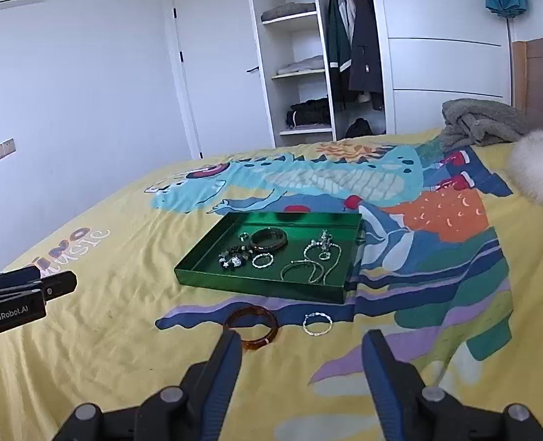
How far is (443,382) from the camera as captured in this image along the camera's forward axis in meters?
0.235

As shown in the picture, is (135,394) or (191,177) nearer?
(135,394)

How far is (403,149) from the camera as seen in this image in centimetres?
104.0

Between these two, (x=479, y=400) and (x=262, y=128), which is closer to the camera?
(x=479, y=400)

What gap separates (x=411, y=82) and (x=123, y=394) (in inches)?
68.24

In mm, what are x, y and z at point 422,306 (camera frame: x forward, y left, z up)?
(353, -199, -111)

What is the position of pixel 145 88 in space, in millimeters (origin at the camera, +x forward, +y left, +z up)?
(2291, 1107, 1162)

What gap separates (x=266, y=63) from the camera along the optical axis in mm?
1726

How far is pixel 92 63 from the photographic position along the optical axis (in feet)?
5.841

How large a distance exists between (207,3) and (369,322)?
9.174 feet

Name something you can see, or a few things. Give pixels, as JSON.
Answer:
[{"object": "green tray", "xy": [203, 264]}, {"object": "silver chain", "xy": [319, 259]}, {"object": "amber bangle", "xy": [253, 327]}, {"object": "silver ring-shaped bracelet", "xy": [317, 323]}]

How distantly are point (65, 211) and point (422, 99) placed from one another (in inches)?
90.86

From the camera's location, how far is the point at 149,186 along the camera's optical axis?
1.235 meters

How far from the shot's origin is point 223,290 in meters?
0.491

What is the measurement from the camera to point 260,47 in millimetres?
1644

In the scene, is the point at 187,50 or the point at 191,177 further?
the point at 187,50

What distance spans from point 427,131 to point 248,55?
1.664 meters

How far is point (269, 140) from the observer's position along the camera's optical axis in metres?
2.519
